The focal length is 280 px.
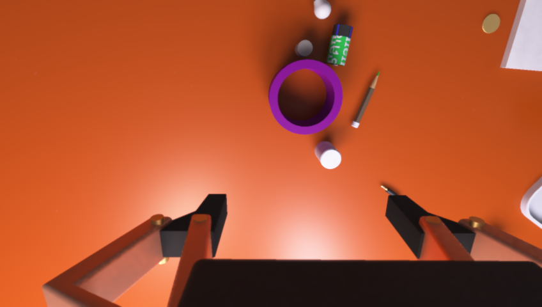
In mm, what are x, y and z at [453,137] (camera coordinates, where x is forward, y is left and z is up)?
(441, -291, 25)

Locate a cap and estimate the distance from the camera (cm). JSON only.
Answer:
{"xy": [303, 48], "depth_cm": 36.6}

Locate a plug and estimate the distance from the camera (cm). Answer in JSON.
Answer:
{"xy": [388, 190], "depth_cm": 45.6}

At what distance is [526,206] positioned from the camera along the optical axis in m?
0.471

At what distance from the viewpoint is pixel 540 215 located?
0.486 meters

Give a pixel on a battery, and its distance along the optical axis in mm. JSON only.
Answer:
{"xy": [339, 45], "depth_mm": 369}

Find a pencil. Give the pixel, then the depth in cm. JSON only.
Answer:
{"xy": [365, 102], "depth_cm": 40.9}

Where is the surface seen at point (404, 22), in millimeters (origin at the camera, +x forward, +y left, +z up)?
(388, -187, 184)

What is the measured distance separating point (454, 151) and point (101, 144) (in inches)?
21.95

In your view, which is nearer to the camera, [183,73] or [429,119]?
[183,73]

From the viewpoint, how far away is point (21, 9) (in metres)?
0.365

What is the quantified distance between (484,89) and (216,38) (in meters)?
0.408

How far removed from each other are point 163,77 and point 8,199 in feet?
1.067

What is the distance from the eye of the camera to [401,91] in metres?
0.416

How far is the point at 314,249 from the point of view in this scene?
0.492m

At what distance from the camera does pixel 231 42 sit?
1.269ft

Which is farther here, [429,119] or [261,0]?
[429,119]

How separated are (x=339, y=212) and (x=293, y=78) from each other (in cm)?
23.5

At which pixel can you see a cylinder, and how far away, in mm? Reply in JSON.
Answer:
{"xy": [328, 155], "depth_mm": 393}

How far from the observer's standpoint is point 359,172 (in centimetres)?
45.2

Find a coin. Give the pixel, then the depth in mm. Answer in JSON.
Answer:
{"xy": [491, 23], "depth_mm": 391}

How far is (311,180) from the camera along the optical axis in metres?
0.453

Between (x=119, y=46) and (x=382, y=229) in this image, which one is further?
(x=382, y=229)
